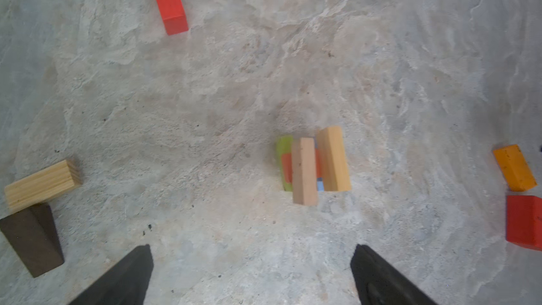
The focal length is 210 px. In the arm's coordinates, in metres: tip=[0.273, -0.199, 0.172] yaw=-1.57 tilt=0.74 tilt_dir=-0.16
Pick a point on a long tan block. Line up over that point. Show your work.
Long tan block: at (56, 180)
Going straight down, the gripper lands at: (230, 218)
Error right in the image ~ -0.185 m
Error up in the image ~ 0.042 m
Image right, in the arm's axes = (cos(yaw), sin(yaw)) = (cos(-1.57), sin(-1.57)) = (0.001, -1.000)
Image up, in the arm's axes = (-sin(yaw), cos(yaw)) = (1.000, 0.001)
Move = error right * image right + error up * image up = -0.185 * (0.001, -1.000) + 0.042 * (1.000, 0.001) = (0.042, 0.185) m
New position = tip + move = (0.273, -0.199) + (0.042, 0.185) = (0.315, -0.014) m
Length of the move = sqrt(0.042**2 + 0.185**2) = 0.190 m
Lined up to begin with (within 0.02 m)? 0.190 >= 0.02, so no
